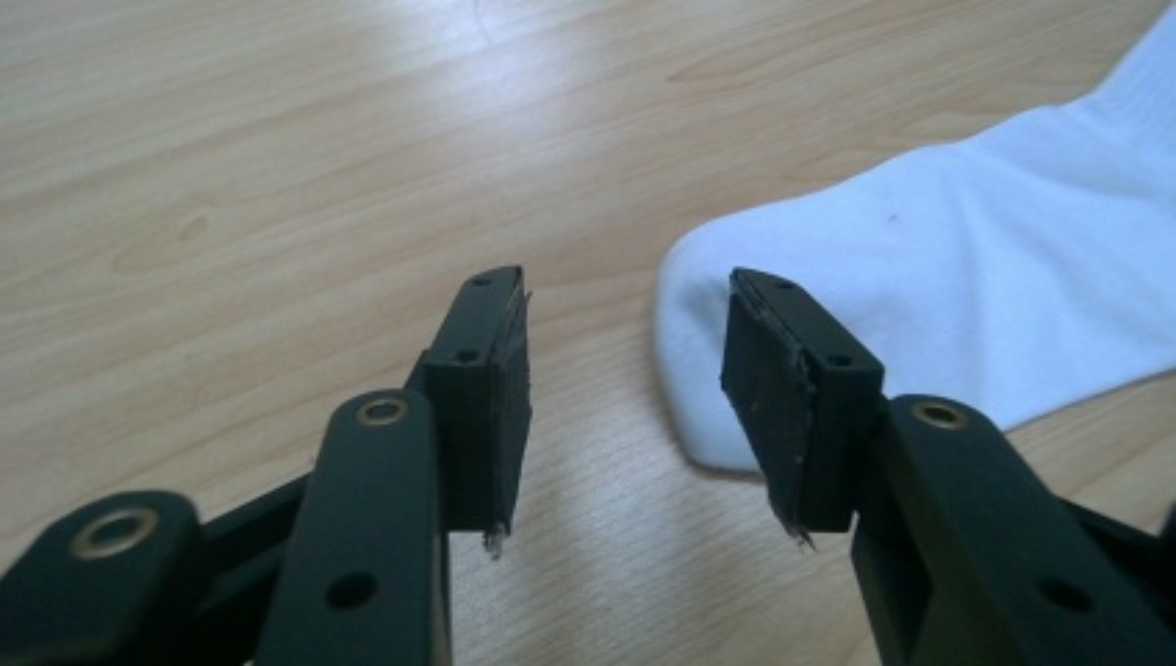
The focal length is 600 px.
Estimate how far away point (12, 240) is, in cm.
17.4
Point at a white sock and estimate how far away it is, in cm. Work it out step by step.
Location: (986, 256)
Edge pixels: (898, 159), (1019, 421)
Size in the image = √((1019 - 898)² + (421 - 159)²) = 289 px
True size ≈ 7.9 cm
Depth = focal length × true size / size in the image = 600 × 7.9 / 289 = 16.4 cm
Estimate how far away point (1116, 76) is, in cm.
19.0
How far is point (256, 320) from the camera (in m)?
0.158
